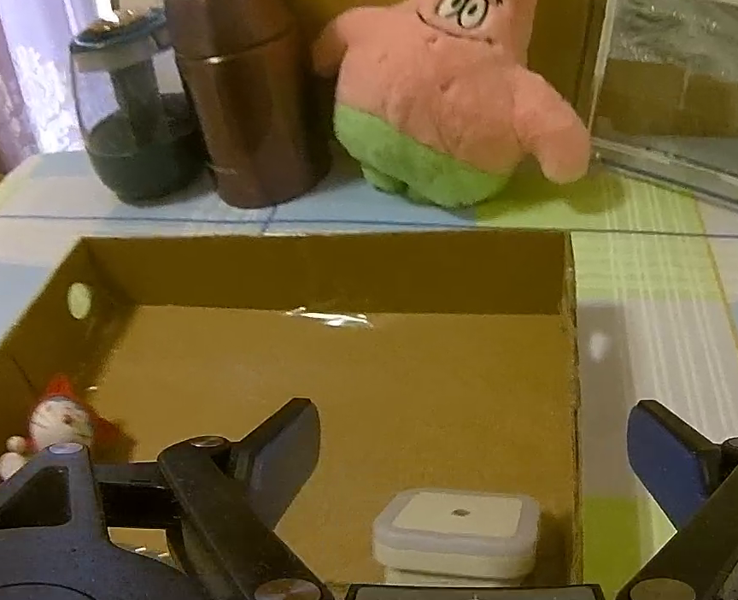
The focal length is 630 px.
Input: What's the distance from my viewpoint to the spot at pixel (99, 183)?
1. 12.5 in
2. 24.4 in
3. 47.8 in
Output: 2
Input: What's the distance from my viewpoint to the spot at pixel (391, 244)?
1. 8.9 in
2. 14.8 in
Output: 2
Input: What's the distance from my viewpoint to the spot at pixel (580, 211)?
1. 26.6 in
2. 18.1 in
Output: 2
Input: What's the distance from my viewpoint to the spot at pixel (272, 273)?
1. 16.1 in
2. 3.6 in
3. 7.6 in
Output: 1
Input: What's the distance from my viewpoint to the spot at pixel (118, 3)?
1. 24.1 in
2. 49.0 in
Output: 2
